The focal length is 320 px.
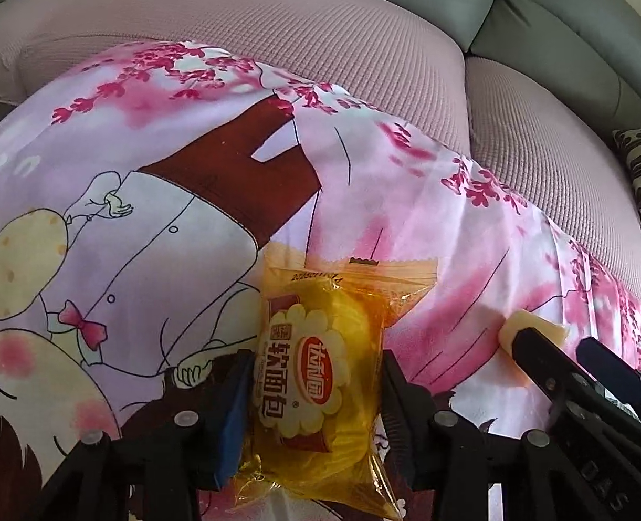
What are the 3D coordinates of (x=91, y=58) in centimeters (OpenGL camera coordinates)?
(-22.3, 20.5, -21.0)

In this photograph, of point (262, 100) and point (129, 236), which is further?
point (262, 100)

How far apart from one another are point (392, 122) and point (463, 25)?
0.63 m

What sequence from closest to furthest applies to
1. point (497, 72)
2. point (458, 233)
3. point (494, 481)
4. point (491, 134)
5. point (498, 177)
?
1. point (494, 481)
2. point (458, 233)
3. point (498, 177)
4. point (491, 134)
5. point (497, 72)

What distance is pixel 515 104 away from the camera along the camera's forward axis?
410 mm

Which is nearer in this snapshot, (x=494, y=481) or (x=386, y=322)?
(x=494, y=481)

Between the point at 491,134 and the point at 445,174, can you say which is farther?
the point at 491,134

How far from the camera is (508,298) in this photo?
186 millimetres

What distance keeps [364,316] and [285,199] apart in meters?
0.09

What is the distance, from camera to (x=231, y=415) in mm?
77

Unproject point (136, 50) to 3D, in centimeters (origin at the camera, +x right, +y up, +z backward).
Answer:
(-17.0, 20.1, -21.9)

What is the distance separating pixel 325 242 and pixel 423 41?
49.2 centimetres

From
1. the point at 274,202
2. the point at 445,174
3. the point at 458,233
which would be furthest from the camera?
the point at 445,174

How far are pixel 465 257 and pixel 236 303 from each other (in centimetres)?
14.2

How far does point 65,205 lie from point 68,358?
0.08m

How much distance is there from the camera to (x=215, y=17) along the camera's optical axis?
0.30 metres

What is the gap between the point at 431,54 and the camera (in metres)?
0.41

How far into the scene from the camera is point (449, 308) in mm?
170

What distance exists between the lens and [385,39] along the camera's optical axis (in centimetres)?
37.0

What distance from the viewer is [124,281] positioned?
0.12m

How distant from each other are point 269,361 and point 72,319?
0.09m

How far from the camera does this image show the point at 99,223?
0.13 m

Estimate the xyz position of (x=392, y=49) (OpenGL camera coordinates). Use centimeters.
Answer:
(9.7, 28.3, -35.7)
